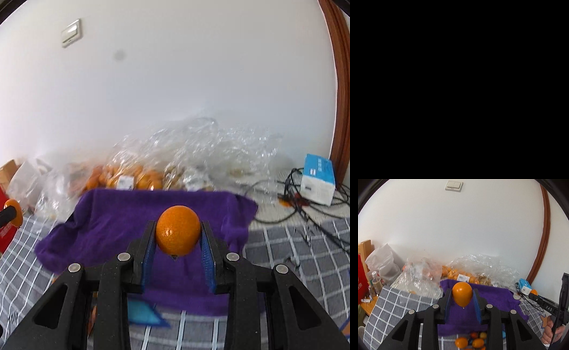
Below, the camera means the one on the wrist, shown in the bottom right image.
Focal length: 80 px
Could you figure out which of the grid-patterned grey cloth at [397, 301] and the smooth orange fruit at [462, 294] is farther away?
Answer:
grid-patterned grey cloth
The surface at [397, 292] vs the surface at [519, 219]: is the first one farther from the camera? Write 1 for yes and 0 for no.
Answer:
0
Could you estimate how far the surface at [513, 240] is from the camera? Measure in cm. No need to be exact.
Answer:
44
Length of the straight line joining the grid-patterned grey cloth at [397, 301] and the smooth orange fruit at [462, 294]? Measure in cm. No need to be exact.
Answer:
25
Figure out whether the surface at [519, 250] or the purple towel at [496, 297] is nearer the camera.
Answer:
purple towel at [496, 297]
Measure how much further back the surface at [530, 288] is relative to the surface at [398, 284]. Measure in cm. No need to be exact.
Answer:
18
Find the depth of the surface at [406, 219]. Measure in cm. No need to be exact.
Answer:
33
